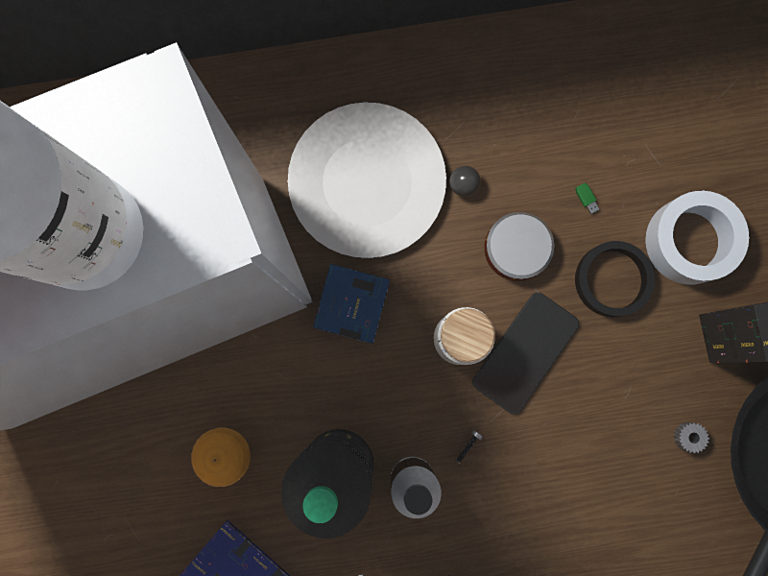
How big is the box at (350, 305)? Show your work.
Physical size ≈ 8.2 cm
Endpoints: (343, 335), (360, 272)
Apparent size = √((360 - 343)² + (335 - 272)²) = 65 px
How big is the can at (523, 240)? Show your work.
Physical size ≈ 8.7 cm
Endpoints: (494, 270), (543, 221)
Apparent size = √((543 - 494)² + (270 - 221)²) = 69 px
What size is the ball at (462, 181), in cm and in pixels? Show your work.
Physical size ≈ 3.9 cm
Endpoints: (449, 181), (480, 181)
Apparent size = 480 - 449 = 31 px
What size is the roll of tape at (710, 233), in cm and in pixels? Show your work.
Physical size ≈ 12.2 cm
Endpoints: (647, 251), (746, 224)
Apparent size = √((746 - 647)² + (251 - 224)²) = 103 px
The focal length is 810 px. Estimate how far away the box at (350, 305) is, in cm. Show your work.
Depth = focal length · physical size / apparent size = 810 · 8.2 / 65 = 102.2 cm
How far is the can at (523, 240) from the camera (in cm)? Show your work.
Depth = focal length · physical size / apparent size = 810 · 8.7 / 69 = 102.1 cm
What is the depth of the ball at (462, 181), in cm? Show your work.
Depth = focal length · physical size / apparent size = 810 · 3.9 / 31 = 101.9 cm
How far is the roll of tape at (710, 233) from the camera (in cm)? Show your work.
Depth = focal length · physical size / apparent size = 810 · 12.2 / 103 = 95.9 cm
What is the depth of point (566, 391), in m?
1.03
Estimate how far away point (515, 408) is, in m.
1.02
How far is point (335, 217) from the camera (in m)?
1.05
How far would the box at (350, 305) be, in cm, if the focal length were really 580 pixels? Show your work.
Depth = focal length · physical size / apparent size = 580 · 8.2 / 65 = 73.2 cm
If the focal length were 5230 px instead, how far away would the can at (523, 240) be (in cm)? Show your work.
Depth = focal length · physical size / apparent size = 5230 · 8.7 / 69 = 659.4 cm
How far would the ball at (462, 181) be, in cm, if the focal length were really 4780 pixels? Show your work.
Depth = focal length · physical size / apparent size = 4780 · 3.9 / 31 = 601.4 cm
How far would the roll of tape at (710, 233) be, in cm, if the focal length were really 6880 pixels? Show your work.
Depth = focal length · physical size / apparent size = 6880 · 12.2 / 103 = 814.9 cm
